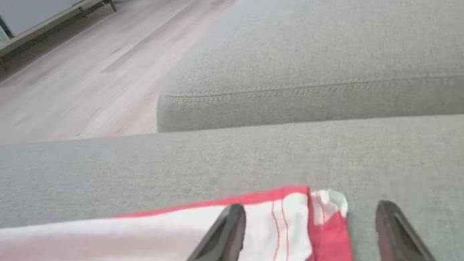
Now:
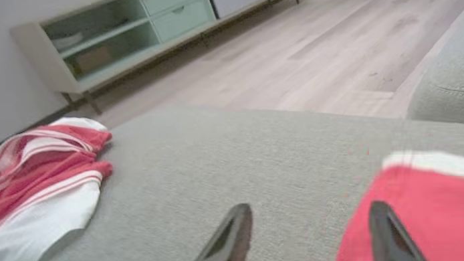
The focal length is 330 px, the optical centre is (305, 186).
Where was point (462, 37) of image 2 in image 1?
[197, 40]
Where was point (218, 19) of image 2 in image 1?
[11, 38]
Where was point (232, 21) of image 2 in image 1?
[35, 37]
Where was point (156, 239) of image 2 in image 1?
out of view
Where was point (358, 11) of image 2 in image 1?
[178, 14]
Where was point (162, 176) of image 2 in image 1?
out of view
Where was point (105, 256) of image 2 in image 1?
out of view
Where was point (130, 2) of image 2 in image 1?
out of view
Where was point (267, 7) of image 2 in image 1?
[80, 18]
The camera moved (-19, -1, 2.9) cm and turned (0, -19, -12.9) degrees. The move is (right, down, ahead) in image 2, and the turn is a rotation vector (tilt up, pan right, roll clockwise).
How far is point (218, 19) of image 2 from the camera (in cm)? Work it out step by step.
Match in image 1: (11, 38)
Lens distortion: too large to triangulate
Estimated depth ≈ 219.2 cm
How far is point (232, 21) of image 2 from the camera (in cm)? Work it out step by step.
Match in image 1: (35, 37)
Lens distortion: too large to triangulate
Estimated depth ≈ 280.5 cm
